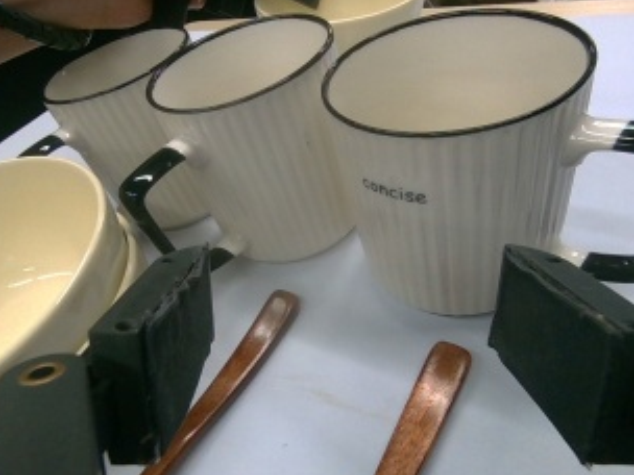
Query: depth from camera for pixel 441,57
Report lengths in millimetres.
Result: About 192 millimetres from the camera.
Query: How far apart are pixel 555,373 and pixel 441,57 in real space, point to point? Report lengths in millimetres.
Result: roughly 152 millimetres
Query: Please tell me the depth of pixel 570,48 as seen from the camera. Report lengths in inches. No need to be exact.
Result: Somewhere near 6 inches.
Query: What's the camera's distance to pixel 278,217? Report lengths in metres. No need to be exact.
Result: The camera is 0.21 metres from pixel 278,217.
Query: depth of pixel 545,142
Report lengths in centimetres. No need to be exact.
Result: Somewhere near 13 centimetres.
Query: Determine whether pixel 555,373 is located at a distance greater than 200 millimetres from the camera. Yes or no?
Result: No.
